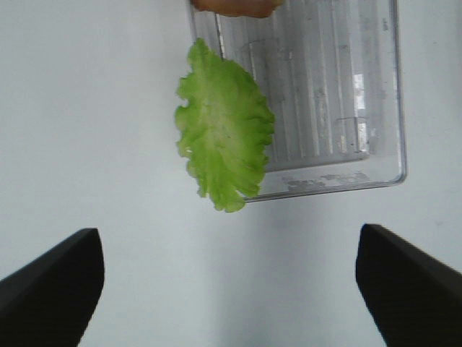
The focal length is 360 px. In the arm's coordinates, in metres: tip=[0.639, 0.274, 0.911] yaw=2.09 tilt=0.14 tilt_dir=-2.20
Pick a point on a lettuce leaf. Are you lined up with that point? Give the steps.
Lettuce leaf: pixel (225, 137)
Going straight down, the gripper lands at: (237, 152)
Offset right in the picture ≈ -0.008 m
Offset up in the picture ≈ 0.012 m
Picture right, in the arm's axes = (cos(yaw), sin(yaw)) = (cos(2.09), sin(2.09)) = (-0.496, 0.868)
Picture up, in the arm's axes = (-sin(yaw), cos(yaw)) = (-0.868, -0.496)
Move = offset right · picture right + offset up · picture up = -0.008 · (-0.496, 0.868) + 0.012 · (-0.868, -0.496) = (-0.006, -0.013) m
Goal = tip + move = (0.639, 0.274) + (-0.006, -0.013) = (0.633, 0.261) m
Distance to move = √((-0.006)² + (-0.013)²) = 0.014 m
Lined up (within 0.02 m)? 0.014 < 0.02, so yes
